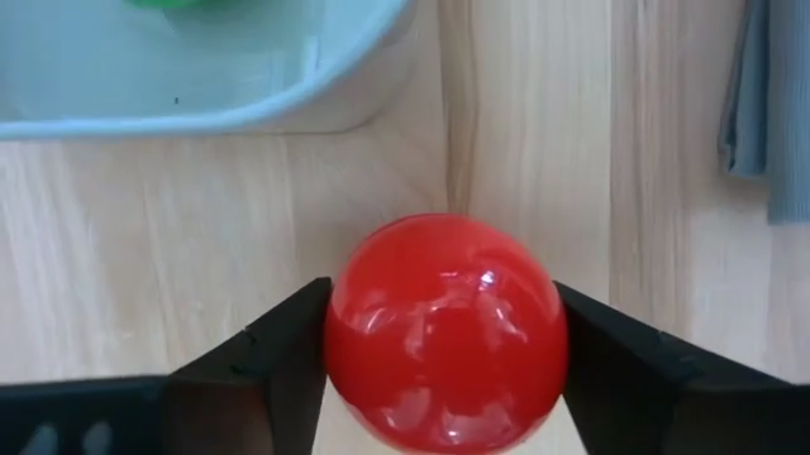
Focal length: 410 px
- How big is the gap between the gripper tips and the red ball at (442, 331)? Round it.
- 3 cm
